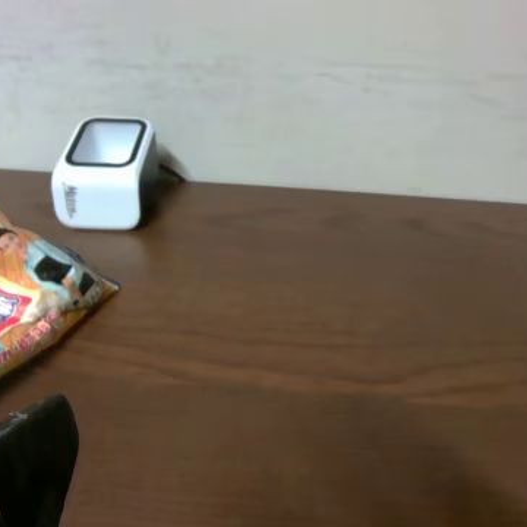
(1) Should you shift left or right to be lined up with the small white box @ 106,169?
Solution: left
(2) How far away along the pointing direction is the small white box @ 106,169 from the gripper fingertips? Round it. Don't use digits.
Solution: thirty-nine centimetres
